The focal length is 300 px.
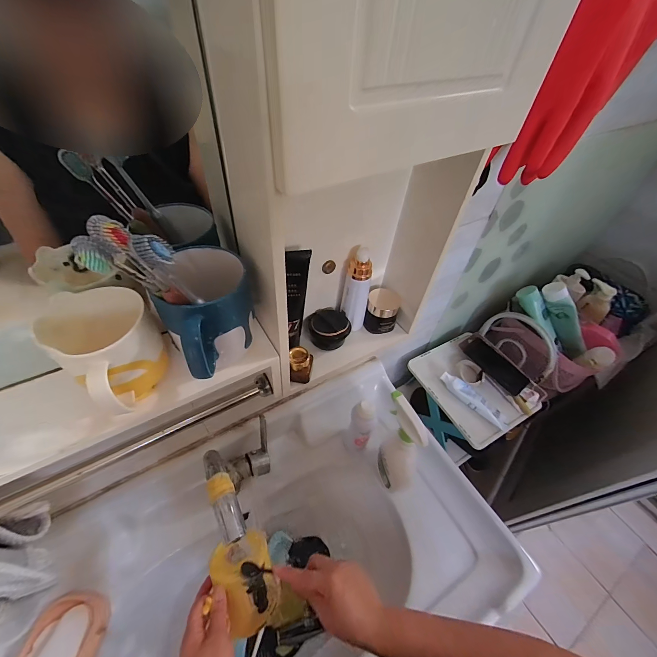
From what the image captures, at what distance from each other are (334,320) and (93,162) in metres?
0.311

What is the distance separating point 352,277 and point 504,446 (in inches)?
54.68

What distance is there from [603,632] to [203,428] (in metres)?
1.587

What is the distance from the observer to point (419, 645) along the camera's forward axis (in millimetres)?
341

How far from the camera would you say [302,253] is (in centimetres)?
34.8

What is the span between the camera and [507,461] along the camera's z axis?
1.410m

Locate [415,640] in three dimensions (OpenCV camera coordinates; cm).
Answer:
(9.8, 35.4, 34.6)

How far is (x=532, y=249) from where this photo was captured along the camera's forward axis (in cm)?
80.2

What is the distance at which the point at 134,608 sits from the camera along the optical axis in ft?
1.639

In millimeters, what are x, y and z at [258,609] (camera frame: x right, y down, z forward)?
(-98, 395, 428)

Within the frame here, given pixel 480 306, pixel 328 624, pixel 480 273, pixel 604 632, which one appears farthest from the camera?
pixel 604 632

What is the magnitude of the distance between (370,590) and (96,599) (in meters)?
0.426

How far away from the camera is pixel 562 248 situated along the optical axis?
3.493ft

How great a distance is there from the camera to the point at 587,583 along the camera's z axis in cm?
117.6

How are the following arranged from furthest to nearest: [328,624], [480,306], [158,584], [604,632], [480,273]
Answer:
[604,632] > [480,306] > [480,273] > [158,584] > [328,624]

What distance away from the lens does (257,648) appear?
521 mm

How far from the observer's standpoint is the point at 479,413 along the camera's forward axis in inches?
28.85

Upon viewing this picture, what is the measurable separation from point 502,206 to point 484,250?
0.106 m

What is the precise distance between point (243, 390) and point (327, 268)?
19.6 centimetres

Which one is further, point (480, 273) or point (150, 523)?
point (480, 273)

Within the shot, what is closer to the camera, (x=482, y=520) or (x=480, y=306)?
(x=482, y=520)

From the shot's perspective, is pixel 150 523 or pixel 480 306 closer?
pixel 150 523

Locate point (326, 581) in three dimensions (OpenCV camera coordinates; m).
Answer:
(-0.002, 0.320, 0.385)
